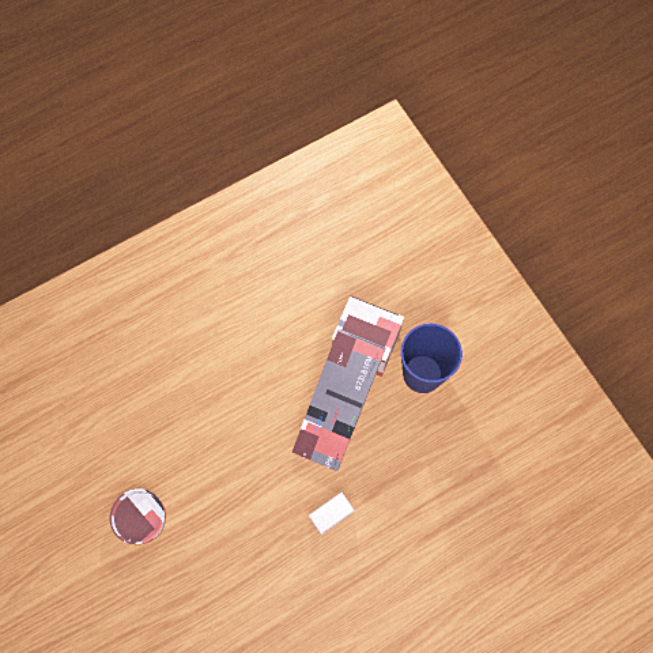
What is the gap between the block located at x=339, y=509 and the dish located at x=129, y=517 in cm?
19.3
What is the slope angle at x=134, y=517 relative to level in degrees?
0
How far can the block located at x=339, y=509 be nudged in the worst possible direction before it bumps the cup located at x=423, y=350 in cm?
17.5
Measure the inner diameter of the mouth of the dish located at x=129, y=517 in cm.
6.8
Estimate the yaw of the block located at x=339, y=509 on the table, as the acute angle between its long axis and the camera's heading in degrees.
55
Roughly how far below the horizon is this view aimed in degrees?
72
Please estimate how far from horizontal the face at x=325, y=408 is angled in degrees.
30
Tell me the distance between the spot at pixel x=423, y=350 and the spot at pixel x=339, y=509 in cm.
25.2
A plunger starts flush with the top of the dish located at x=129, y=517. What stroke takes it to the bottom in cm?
1.5
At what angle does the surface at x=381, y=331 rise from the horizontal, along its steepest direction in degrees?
0
